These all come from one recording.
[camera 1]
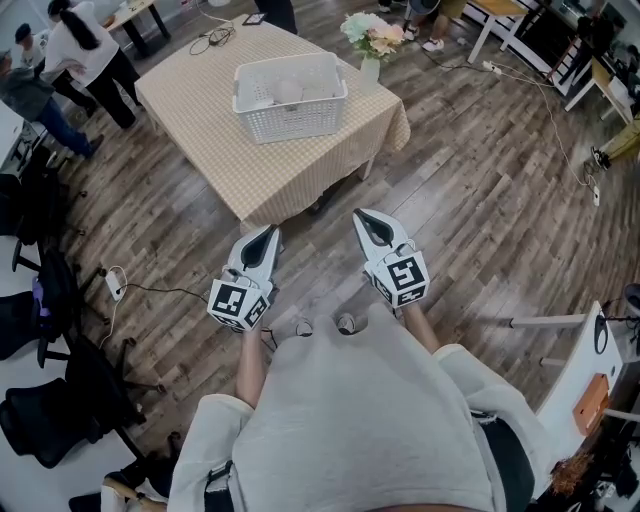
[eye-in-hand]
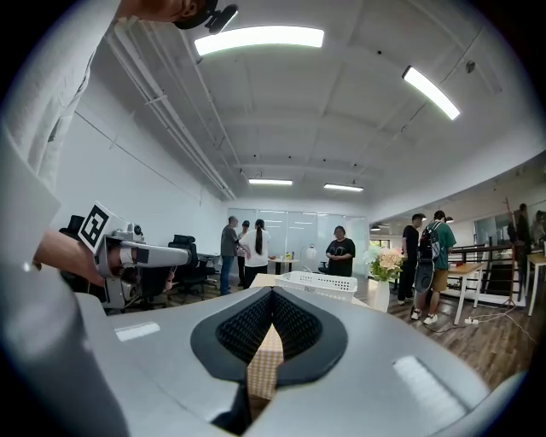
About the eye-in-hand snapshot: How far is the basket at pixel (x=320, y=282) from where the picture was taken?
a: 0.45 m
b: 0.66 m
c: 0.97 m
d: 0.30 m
b: 0.66 m
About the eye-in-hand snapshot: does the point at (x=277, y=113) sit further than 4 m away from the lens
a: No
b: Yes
a: No
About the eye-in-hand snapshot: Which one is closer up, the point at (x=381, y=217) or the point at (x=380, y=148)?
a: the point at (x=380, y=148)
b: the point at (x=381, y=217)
a: the point at (x=380, y=148)
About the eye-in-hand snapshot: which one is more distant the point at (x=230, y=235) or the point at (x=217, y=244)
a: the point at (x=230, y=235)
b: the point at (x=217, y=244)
b: the point at (x=217, y=244)
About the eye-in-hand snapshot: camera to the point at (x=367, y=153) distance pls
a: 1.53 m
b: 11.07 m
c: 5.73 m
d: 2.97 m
d: 2.97 m
